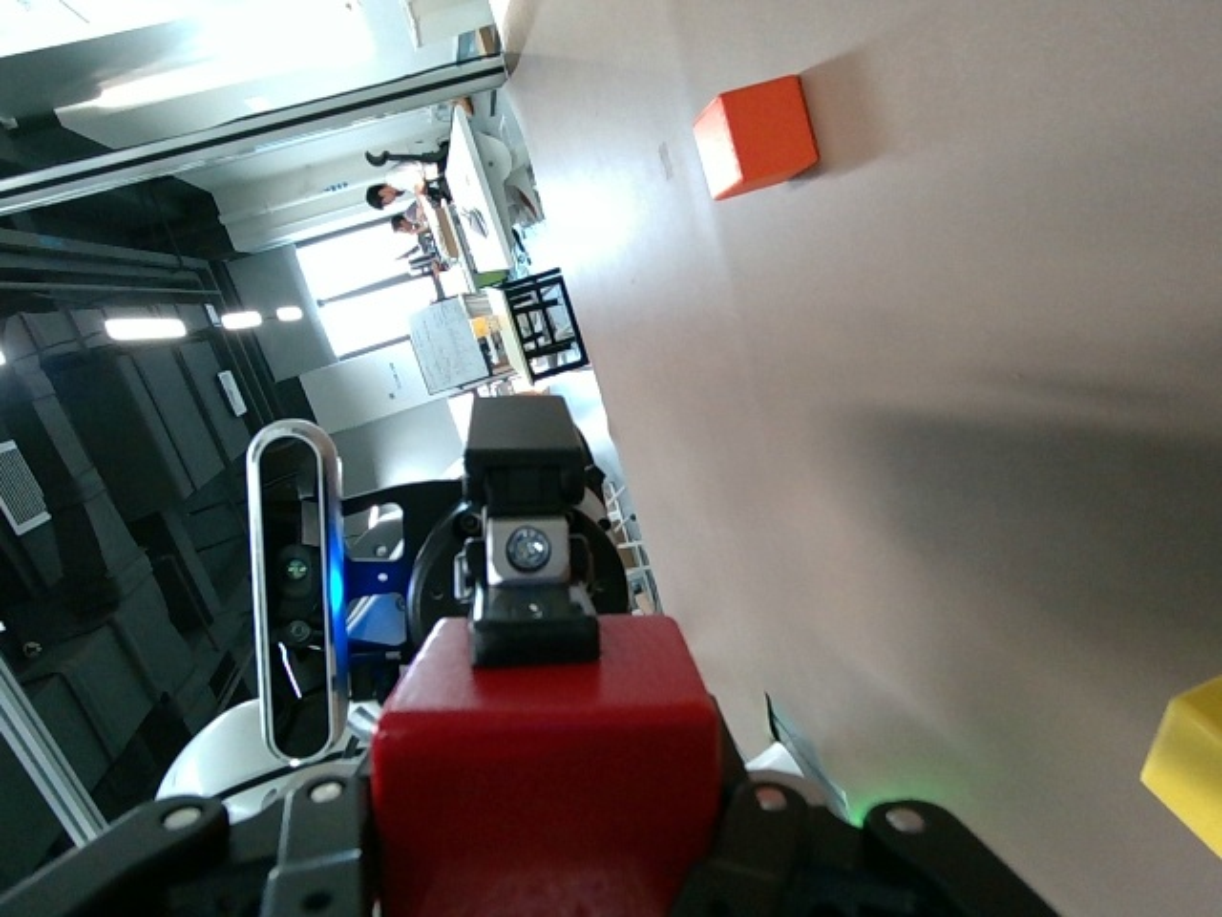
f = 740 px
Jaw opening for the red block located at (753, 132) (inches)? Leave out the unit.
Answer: 2.6
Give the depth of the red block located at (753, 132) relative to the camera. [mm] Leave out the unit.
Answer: 395
